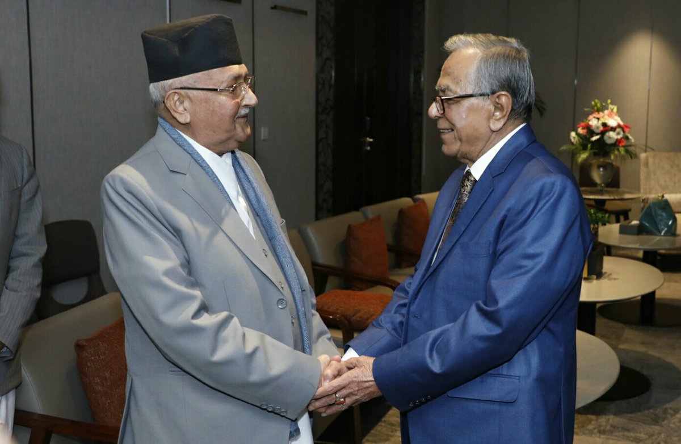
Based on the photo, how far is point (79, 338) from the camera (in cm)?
250

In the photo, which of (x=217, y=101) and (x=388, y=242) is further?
(x=388, y=242)

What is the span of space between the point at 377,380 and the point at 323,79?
4.70 meters

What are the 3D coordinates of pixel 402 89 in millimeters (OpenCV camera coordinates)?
(732, -1562, 8211)

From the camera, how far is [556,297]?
1.67m

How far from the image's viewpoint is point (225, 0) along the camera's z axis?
4961 millimetres

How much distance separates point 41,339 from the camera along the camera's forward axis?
236 centimetres

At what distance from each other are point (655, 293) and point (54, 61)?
4.99 metres

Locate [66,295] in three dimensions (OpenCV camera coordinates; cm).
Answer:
(-153, 41, 388)

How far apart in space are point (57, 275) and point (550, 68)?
773 cm

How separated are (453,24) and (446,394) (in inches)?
340

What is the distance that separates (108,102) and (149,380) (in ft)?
9.00

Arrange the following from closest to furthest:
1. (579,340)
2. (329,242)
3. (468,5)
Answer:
(579,340), (329,242), (468,5)

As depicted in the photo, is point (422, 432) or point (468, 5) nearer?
point (422, 432)

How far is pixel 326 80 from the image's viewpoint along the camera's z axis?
6.31 m

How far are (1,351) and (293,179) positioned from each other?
3.94 m

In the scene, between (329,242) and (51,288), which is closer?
(51,288)

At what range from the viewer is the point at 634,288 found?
4.35 m

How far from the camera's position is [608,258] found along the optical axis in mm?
5246

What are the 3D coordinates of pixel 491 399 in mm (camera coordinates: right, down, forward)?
(379, 445, 1748)

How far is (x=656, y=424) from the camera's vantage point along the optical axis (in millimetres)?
3875

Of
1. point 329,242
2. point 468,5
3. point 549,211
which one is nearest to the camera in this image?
point 549,211

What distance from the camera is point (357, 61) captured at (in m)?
6.94
